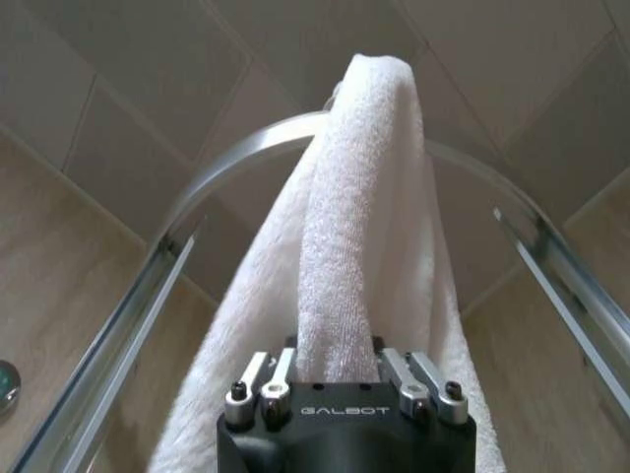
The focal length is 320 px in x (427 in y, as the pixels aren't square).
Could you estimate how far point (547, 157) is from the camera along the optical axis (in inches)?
33.49

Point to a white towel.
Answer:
(358, 237)

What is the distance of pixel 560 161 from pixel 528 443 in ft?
1.829

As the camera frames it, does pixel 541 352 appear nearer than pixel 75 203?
Yes

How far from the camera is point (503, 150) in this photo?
2.801 ft

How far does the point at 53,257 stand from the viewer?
32.07 inches

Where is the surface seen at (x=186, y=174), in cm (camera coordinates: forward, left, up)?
(91.3, 37.4, 14.0)

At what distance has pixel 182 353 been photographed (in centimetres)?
95.3

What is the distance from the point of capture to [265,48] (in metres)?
0.780

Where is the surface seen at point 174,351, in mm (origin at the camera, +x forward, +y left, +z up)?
(938, 420, -246)

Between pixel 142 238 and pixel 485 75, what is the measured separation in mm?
1035

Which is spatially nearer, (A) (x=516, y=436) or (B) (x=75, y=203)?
(A) (x=516, y=436)

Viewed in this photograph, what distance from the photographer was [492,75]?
781 mm

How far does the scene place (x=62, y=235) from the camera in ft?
2.817

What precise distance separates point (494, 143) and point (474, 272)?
0.315 meters

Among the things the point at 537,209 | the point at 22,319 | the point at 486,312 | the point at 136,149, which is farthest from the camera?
the point at 486,312

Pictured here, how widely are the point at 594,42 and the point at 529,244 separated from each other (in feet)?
1.749

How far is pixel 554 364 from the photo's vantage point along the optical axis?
79.8 cm
